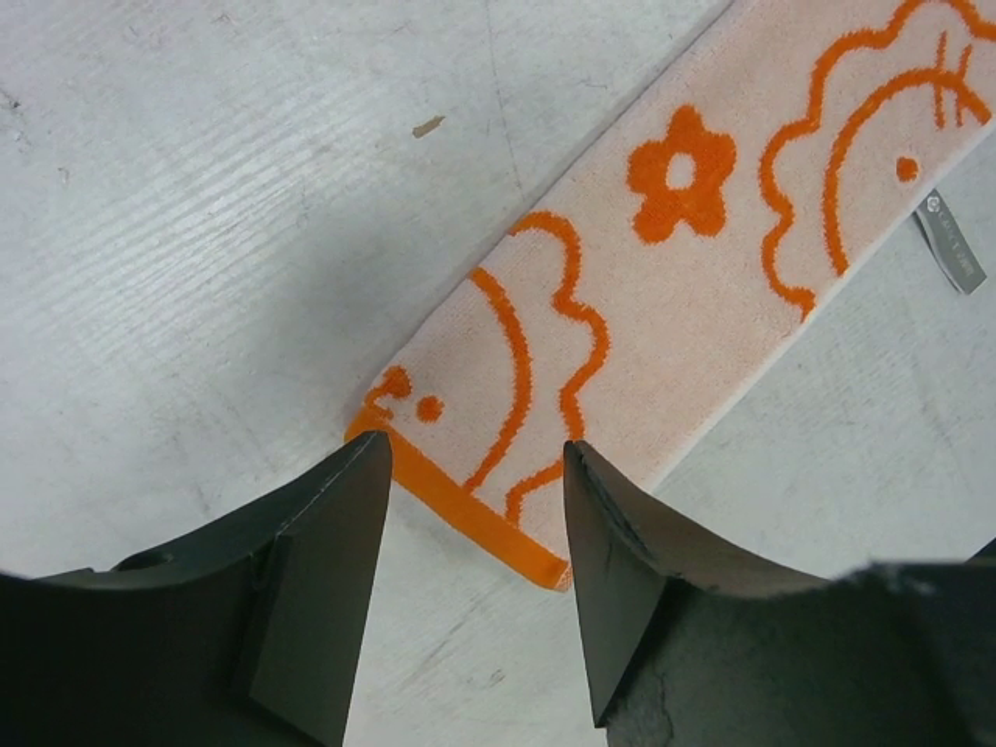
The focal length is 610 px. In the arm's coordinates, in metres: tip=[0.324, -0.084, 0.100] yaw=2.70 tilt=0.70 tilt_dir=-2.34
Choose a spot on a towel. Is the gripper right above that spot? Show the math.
Towel: at (676, 260)
Where the gripper would land: (424, 376)
Error right in the image ≈ 0.100 m
Error up in the image ≈ 0.043 m
Image right, in the arm's axes = (cos(yaw), sin(yaw)) = (cos(2.70), sin(2.70)) = (-0.904, 0.427)
Image up, in the arm's axes = (-sin(yaw), cos(yaw)) = (-0.427, -0.904)
Move = error right × image right + error up × image up = 0.100 × (-0.904, 0.427) + 0.043 × (-0.427, -0.904) = (-0.109, 0.004) m
New position = tip + move = (0.324, -0.084) + (-0.109, 0.004) = (0.215, -0.080) m
Distance to move = √((-0.109)² + 0.004²) = 0.109 m
Lined up (within 0.02 m)? 0.109 ≥ 0.02, so no
